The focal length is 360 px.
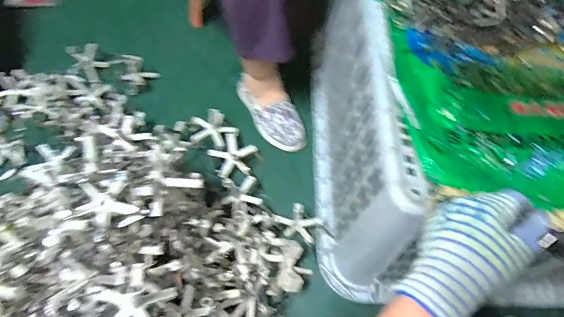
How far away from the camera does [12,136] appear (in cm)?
92.5

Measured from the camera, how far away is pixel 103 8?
1382 mm

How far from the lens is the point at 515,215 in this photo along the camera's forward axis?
0.32 meters

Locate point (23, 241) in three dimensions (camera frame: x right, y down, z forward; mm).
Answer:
(-412, 132, 579)

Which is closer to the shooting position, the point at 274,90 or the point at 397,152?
the point at 397,152

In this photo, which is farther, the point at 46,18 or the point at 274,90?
the point at 46,18

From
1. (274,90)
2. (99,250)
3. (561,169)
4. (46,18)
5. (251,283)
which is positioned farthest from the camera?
(46,18)

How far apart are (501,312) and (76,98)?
1.14 meters

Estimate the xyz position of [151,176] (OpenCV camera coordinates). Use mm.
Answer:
(-218, 30, 603)

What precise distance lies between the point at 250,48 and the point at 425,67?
36.7 cm

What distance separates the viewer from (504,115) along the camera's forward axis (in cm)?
53.2

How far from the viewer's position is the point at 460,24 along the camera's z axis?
23.46 inches

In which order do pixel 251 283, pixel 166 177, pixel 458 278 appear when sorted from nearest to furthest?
1. pixel 458 278
2. pixel 166 177
3. pixel 251 283

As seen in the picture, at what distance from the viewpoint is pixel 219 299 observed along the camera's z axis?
2.251ft

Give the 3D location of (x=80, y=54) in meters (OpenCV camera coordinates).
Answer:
(-0.571, -0.295, 1.030)

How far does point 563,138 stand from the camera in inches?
19.83

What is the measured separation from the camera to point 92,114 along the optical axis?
928mm

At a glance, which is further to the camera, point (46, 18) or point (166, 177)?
point (46, 18)

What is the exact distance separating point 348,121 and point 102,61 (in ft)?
2.59

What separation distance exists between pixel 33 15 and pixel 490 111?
1406 mm

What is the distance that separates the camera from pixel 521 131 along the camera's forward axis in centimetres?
51.7

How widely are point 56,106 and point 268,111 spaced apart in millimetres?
539

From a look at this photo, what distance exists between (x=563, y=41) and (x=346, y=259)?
1.843 feet
